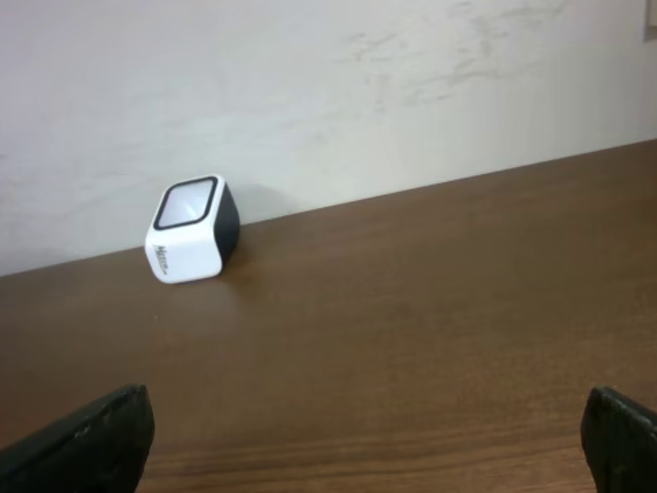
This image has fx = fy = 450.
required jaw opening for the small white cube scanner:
11.5cm
